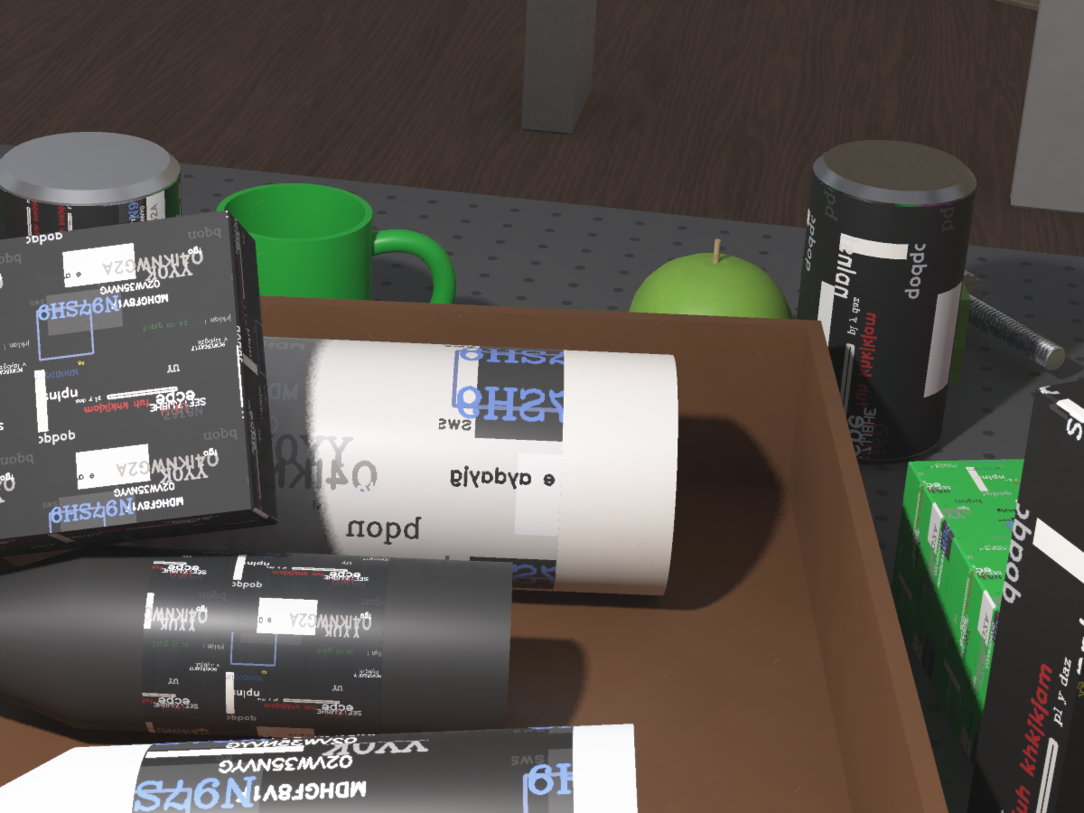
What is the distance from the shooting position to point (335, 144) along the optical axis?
3120mm

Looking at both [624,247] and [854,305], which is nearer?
[854,305]

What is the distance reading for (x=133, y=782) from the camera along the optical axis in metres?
0.555

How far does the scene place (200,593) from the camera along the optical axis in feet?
2.366

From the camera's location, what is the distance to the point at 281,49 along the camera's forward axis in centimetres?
347.7

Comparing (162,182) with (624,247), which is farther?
(624,247)

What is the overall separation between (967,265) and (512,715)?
47.4 centimetres

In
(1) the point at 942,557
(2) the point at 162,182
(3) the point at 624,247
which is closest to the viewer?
(1) the point at 942,557

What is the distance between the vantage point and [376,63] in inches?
135.33

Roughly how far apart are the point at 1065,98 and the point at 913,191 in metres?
2.147

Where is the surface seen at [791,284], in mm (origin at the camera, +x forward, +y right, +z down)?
(1116, 122, -60)

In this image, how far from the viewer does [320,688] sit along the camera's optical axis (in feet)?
2.355

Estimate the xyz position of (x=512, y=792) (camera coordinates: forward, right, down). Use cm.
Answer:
(54.6, -0.7, 9.2)

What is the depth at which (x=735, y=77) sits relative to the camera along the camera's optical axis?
346.2cm

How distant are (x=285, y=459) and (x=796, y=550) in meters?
0.210

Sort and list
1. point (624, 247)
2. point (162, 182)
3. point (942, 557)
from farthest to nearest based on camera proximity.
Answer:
point (624, 247) > point (162, 182) > point (942, 557)

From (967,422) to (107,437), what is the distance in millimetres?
421

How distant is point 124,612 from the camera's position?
0.717 metres

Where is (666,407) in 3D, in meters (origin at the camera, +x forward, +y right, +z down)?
(0.797, 0.043, 0.000)

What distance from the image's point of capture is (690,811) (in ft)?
2.380

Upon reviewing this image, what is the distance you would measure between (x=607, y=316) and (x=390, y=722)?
0.738 ft

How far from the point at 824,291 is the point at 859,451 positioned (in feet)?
0.230

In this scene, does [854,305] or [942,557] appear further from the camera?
[854,305]
